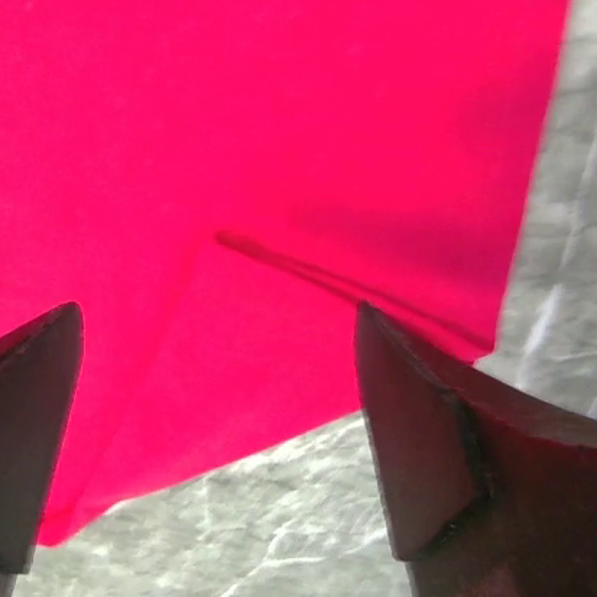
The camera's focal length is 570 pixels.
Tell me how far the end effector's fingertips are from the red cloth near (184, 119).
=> Approximately 3.2 in.
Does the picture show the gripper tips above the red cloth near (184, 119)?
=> No.
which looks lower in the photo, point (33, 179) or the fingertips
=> The fingertips.
